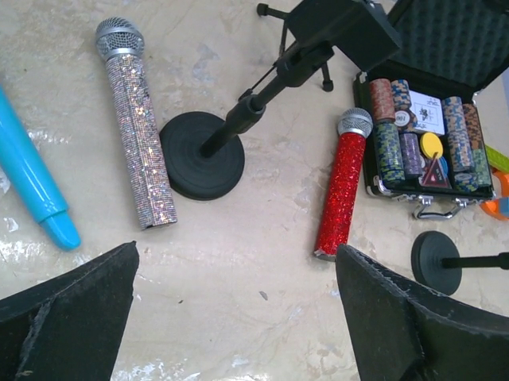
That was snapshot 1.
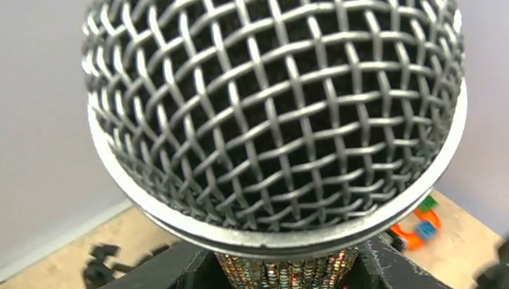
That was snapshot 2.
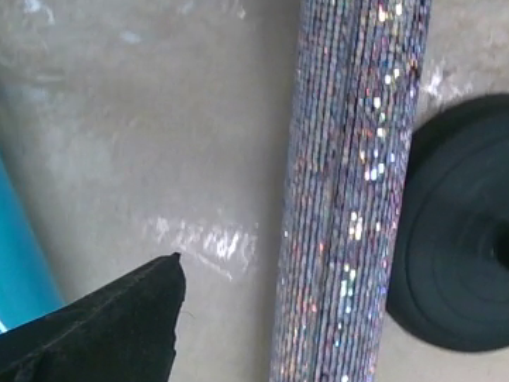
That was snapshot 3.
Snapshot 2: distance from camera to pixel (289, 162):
0.054 meters.
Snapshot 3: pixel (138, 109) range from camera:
0.203 meters.
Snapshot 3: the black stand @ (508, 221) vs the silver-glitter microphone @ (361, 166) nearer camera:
The silver-glitter microphone.
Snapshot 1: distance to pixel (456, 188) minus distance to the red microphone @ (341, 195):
0.144 meters.
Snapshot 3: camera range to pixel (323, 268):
0.191 meters.
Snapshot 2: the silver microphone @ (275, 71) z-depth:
0.050 meters.
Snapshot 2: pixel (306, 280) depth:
0.089 meters.
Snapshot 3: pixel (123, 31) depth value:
0.194 meters.
